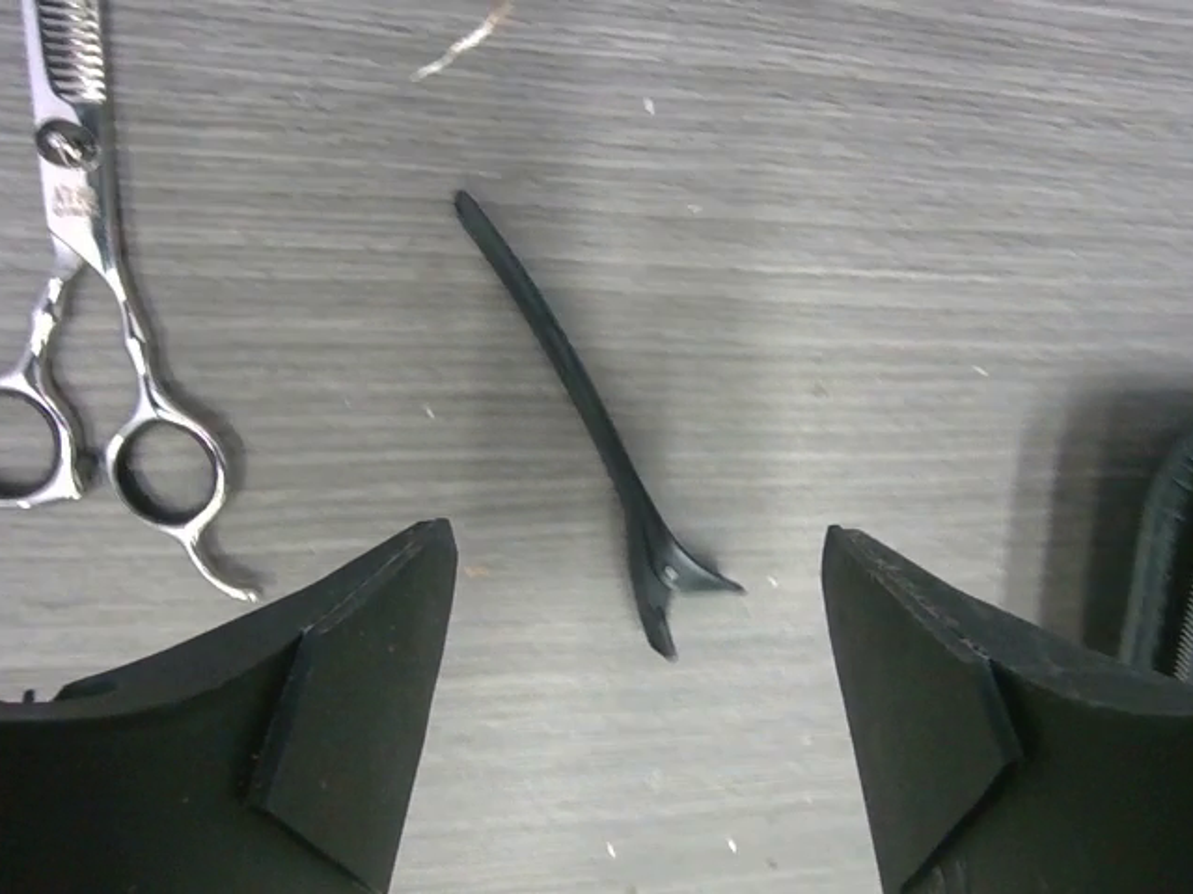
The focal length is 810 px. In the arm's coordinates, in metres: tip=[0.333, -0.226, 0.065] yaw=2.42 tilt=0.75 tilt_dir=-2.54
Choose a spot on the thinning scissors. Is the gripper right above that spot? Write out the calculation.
Thinning scissors: pixel (66, 45)
Spot straight below the gripper: (591, 494)
Offset right in the picture ≈ -0.104 m
Offset up in the picture ≈ 0.095 m
Picture right, in the arm's axes = (cos(yaw), sin(yaw)) = (cos(2.42), sin(2.42)) = (-0.751, 0.661)
Picture up, in the arm's axes = (-sin(yaw), cos(yaw)) = (-0.661, -0.751)
Move = offset right × picture right + offset up × picture up = -0.104 × (-0.751, 0.661) + 0.095 × (-0.661, -0.751) = (0.015, -0.140) m
New position = tip + move = (0.333, -0.226) + (0.015, -0.140) = (0.348, -0.366) m
Length of the move = √(0.015² + (-0.140)²) = 0.141 m
Lined up (within 0.02 m)? 0.141 ≥ 0.02, so no
